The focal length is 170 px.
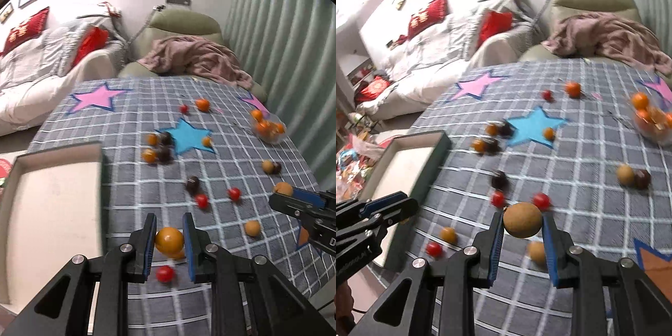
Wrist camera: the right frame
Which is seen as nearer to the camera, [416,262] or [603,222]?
[416,262]

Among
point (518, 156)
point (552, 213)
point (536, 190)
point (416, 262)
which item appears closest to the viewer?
point (416, 262)

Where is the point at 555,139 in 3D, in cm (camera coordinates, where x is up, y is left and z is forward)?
(4.9, -8.6, 28.2)

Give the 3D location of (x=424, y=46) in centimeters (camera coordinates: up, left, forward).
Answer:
(144.4, 98.5, 152.3)

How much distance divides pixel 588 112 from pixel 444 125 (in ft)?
1.11

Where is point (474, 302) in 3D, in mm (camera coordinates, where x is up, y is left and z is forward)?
(-162, 41, 162)

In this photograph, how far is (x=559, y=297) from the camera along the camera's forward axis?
5.58 inches

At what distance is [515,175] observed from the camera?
26.1 cm

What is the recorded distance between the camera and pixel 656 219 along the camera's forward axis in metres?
0.15

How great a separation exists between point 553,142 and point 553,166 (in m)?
0.05

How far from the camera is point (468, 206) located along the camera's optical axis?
250 mm

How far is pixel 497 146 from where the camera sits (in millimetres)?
298

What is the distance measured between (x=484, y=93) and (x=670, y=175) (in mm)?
483

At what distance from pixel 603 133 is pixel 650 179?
0.399 feet

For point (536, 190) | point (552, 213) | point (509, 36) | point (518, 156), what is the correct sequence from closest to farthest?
point (552, 213), point (536, 190), point (518, 156), point (509, 36)

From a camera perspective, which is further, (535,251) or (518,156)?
(518,156)

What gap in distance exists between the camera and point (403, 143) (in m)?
0.41

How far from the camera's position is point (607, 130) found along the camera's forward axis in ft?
0.86

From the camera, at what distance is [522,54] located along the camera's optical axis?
870 mm

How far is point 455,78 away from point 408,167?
97.9 centimetres

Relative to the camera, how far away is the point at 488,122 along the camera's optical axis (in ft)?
1.20

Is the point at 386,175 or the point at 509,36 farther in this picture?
the point at 509,36

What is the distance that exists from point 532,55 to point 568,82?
522mm
